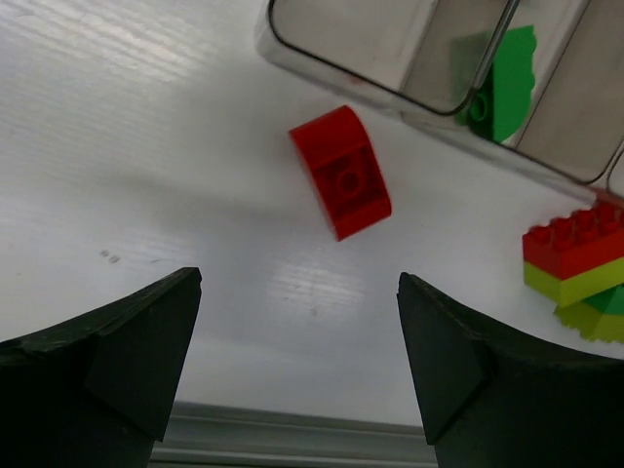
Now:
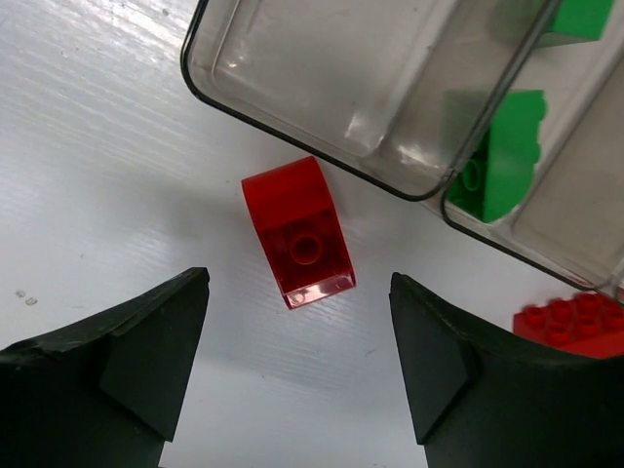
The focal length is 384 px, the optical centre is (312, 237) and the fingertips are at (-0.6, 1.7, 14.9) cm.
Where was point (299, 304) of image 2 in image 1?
[346, 235]
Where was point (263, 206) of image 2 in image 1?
[314, 147]
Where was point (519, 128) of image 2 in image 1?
[516, 60]
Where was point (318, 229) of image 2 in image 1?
[358, 165]
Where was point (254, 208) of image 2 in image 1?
[306, 150]
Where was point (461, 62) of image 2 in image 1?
[461, 14]
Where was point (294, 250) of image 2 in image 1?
[340, 184]
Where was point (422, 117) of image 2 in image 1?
[432, 65]
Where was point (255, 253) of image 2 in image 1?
[303, 193]
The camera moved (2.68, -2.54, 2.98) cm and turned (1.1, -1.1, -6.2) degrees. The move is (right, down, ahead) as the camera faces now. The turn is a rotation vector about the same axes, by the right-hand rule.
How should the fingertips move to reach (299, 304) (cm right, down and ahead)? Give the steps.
In image 1: (346, 235)
Lens distortion: small
Corrected for the turn = (346, 235) rotated by (-1.1, 1.1, 6.2) degrees = (353, 246)
Parallax in y = 246 - 304 = -58 px
Pixels from centre = 246 - 237 = 9 px
Depth = (focal length · move down - pixels from centre · move ahead) / parallax = (384 · (-2.54) - 9 · 2.98) / (-58) = (-975.36 - 26.82) / (-58) = -1002.18 / (-58) = 17.3 cm
Right of the camera = (x - centre x) · depth / focal length = (299 - 312) · 17.3 / 384 = -0.6 cm
Down from the camera = (y - centre y) · depth / focal length = (304 - 237) · 17.3 / 384 = 3.0 cm
From the fingertips = (right, down, depth) - fingertips = (-0.6, 3.0, 17.3) - (-0.6, 1.7, 14.9) = (0.0, 1.3, 2.4) cm
Between the fingers? no
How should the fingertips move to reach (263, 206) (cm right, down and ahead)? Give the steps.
In image 1: (314, 147)
Lens distortion: small
Corrected for the turn = (314, 147) rotated by (-1.1, 1.1, 6.2) degrees = (331, 156)
Parallax in x = 331 - 263 = 68 px
Pixels from centre = 331 - 312 = 19 px
Depth = (focal length · move right - pixels from centre · move ahead) / parallax = (384 · 2.68 - 19 · 2.98) / 68 = (1029.12 - 56.62) / 68 = 972.5 / 68 = 14.3 cm
Right of the camera = (x - centre x) · depth / focal length = (263 - 312) · 14.3 / 384 = -1.8 cm
Down from the camera = (y - centre y) · depth / focal length = (206 - 237) · 14.3 / 384 = -1.2 cm
From the fingertips = (right, down, depth) - fingertips = (-1.8, -1.2, 14.3) - (-0.6, 1.7, 14.9) = (-1.2, -2.9, -0.6) cm
Between the fingers? no
